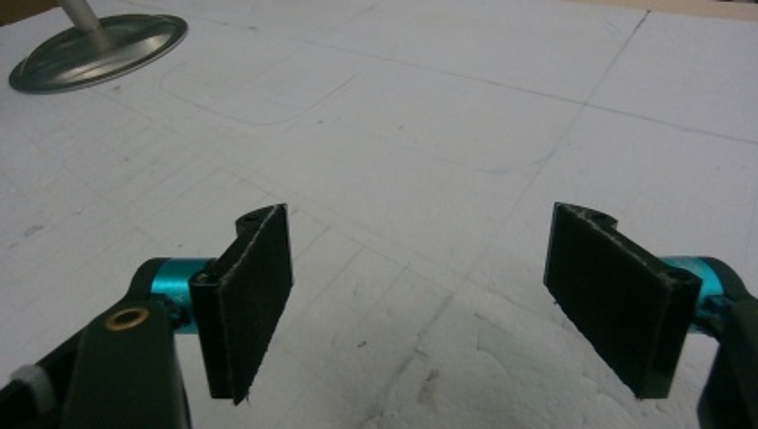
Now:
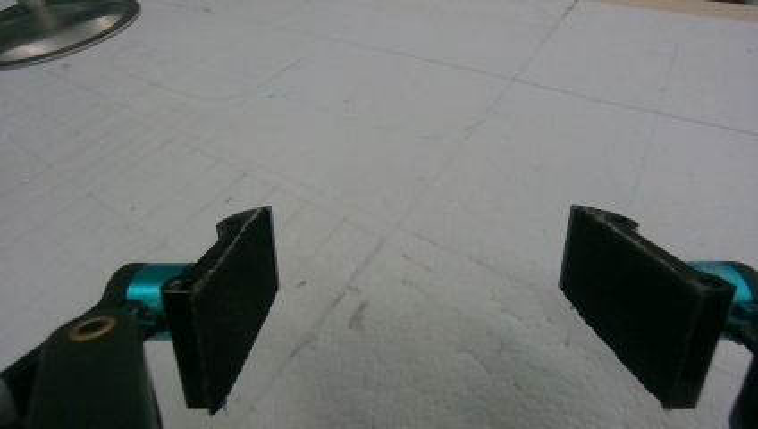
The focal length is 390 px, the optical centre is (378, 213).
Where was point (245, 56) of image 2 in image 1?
[292, 77]
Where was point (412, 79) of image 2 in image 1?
[470, 103]
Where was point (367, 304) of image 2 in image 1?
[437, 373]
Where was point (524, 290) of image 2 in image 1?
hidden
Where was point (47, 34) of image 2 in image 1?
[101, 56]
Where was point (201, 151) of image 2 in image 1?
[249, 182]
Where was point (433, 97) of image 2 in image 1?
[496, 124]
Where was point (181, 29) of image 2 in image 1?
[227, 48]
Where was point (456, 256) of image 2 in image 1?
[537, 318]
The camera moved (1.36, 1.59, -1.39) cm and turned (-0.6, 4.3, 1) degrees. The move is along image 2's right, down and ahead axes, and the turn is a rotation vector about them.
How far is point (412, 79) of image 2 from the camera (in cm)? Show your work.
Same point in image 1: (470, 103)
Lens distortion: small
Corrected for the turn = (470, 103) rotated by (0.6, -4.3, -1) degrees = (438, 99)
Parallax in x = 438 - 412 = 26 px
Pixels from centre = 438 - 378 = 60 px
Depth = (focal length × move right - pixels from centre × move ahead) / parallax = (390 × 1.36 - 60 × (-1.39)) / 26 = (530.4 - (-83.4)) / 26 = 613.8 / 26 = 23.6 cm
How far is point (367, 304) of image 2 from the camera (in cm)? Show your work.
Same point in image 1: (437, 373)
Lens distortion: small
Corrected for the turn = (437, 373) rotated by (0.6, -4.3, -1) degrees = (410, 366)
Parallax in y = 366 - 304 = 62 px
Pixels from centre = 366 - 213 = 153 px
Depth = (focal length × move down - pixels from centre × move ahead) / parallax = (390 × 1.59 - 153 × (-1.39)) / 62 = (620.1 - (-212.67)) / 62 = 832.77 / 62 = 13.4 cm
